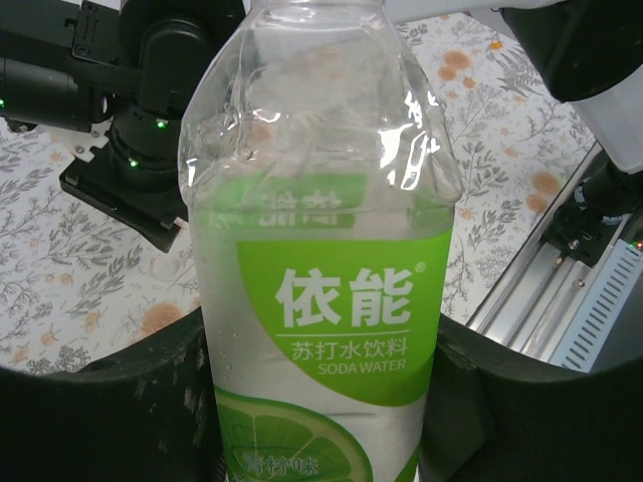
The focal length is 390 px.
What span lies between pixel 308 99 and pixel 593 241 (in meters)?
0.553

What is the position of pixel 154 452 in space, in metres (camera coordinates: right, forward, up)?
(-0.029, 0.069, -0.037)

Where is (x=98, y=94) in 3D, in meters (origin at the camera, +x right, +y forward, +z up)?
(-0.128, 0.229, 0.086)

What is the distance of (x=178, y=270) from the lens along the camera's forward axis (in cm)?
46.4

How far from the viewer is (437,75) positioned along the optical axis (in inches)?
25.26

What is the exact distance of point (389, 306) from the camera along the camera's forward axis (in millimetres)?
75

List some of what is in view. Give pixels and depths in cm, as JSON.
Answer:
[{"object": "green-labelled bottle", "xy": [322, 292], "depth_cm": 7.3}]

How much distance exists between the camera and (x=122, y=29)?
19.0 cm

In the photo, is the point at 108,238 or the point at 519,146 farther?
the point at 519,146

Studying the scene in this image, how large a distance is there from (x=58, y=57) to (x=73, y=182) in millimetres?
123

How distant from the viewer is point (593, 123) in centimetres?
32.5

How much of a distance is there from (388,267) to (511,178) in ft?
1.814

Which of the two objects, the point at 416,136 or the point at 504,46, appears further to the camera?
the point at 504,46

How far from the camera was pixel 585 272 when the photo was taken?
1.602 ft

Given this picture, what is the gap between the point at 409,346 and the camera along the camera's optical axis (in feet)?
0.264

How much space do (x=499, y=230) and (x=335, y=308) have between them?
0.496 metres

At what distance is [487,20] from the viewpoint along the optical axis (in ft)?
2.354

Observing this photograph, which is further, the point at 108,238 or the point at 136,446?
the point at 108,238
